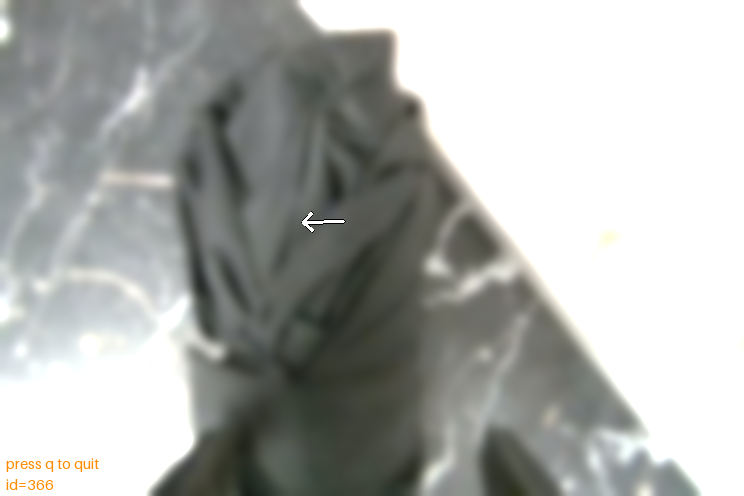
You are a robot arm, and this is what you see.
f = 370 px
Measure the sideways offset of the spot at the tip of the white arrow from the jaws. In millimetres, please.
To line the gripper up with the spot at the tip of the white arrow, it needs to move 13 millimetres left.

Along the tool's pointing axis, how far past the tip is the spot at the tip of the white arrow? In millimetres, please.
The forward offset of the spot at the tip of the white arrow from the gripper's fingertips along the gripper's axis is 14 millimetres.

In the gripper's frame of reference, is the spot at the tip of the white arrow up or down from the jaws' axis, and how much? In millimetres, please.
To bring the jaws onto the spot at the tip of the white arrow vertically in the wrist view, the gripper should travel 53 millimetres up.

